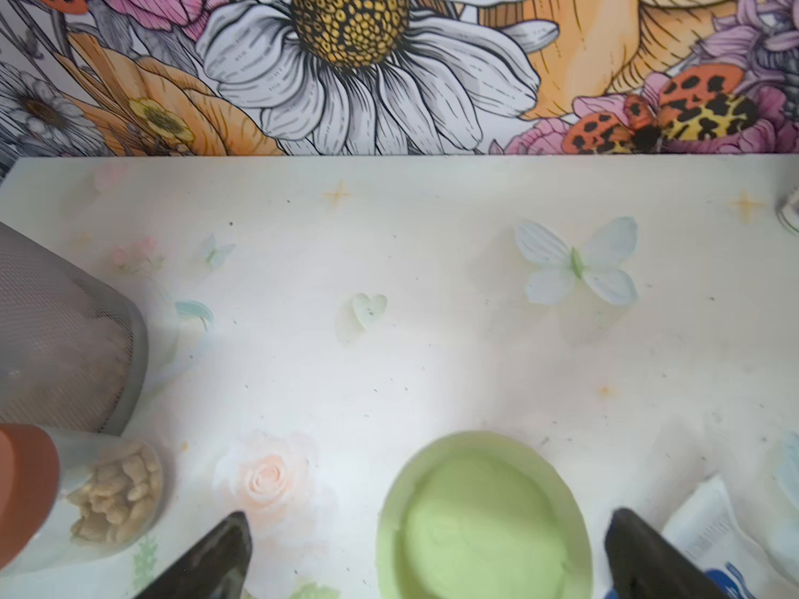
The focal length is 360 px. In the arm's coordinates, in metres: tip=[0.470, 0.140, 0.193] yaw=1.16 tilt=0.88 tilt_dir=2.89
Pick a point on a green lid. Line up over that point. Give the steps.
Green lid: at (485, 535)
Going straight down, the gripper lands at: (455, 511)
Gap right in the picture ≈ 0.012 m
Gap up in the picture ≈ -0.008 m
Picture right, in the arm's axes = (cos(yaw), sin(yaw)) = (cos(1.16), sin(1.16)) = (0.399, 0.917)
Picture up, in the arm's axes = (-sin(yaw), cos(yaw)) = (-0.917, 0.399)
Move = gap right * picture right + gap up * picture up = 0.012 * (0.399, 0.917) + (-0.008) * (-0.917, 0.399) = (0.012, 0.008) m
New position = tip + move = (0.470, 0.140) + (0.012, 0.008) = (0.482, 0.148) m
Length of the move = sqrt(0.012^2 + 0.008^2) = 0.014 m
Lined up already (within 0.02 m)? 0.014 < 0.02, so yes
